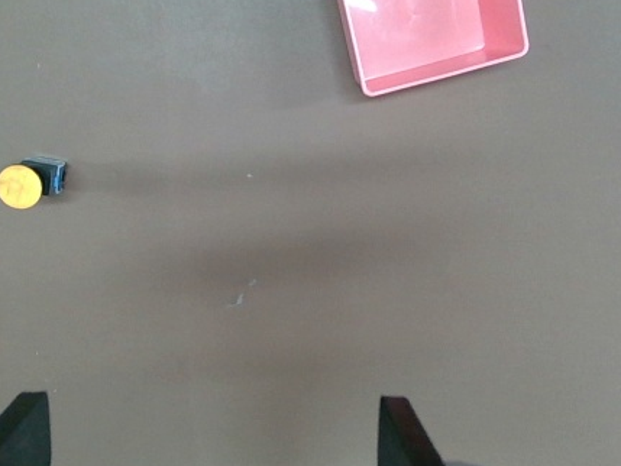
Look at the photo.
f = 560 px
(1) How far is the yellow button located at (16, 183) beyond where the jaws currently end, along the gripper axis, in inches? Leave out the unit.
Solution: 13.1
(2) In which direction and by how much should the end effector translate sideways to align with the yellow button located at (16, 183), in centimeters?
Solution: left by 19.6
